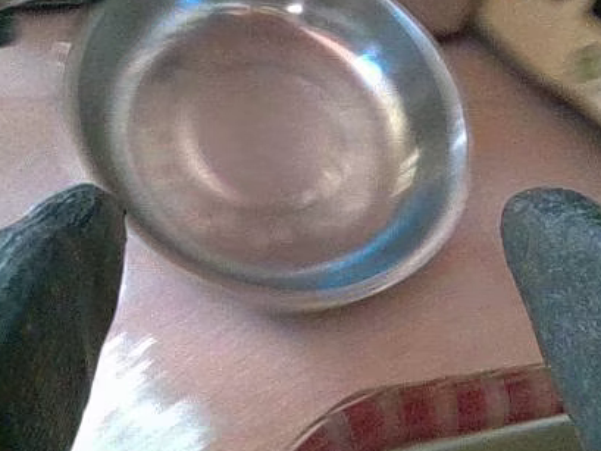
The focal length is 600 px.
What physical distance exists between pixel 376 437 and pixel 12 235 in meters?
0.155

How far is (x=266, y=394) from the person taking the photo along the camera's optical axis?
19.9 centimetres

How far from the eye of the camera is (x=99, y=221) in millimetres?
87

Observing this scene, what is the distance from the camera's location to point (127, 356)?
7.91 inches

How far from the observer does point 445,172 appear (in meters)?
0.243

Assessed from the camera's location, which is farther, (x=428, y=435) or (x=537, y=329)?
(x=428, y=435)

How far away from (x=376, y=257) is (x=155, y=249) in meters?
0.085

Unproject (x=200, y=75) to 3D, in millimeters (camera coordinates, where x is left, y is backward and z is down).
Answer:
(45, -254, -67)

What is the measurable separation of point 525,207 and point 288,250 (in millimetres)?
146

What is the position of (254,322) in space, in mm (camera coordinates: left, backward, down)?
(17, -218, 35)

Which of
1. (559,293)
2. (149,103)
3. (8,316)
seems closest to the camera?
(8,316)

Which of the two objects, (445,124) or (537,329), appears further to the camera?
(445,124)

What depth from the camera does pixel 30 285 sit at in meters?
0.067

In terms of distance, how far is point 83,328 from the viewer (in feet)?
0.258

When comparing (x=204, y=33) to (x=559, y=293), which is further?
(x=204, y=33)

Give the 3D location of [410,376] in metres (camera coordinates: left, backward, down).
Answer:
(-0.039, -0.212, 0.054)

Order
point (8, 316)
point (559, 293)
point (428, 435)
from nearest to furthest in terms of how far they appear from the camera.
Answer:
point (8, 316)
point (559, 293)
point (428, 435)

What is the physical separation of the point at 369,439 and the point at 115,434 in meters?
0.081

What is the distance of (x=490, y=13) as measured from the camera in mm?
391

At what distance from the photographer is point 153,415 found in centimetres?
18.7

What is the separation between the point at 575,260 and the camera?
0.078 meters

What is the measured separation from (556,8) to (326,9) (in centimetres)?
15.4

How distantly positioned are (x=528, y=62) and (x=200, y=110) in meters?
0.223
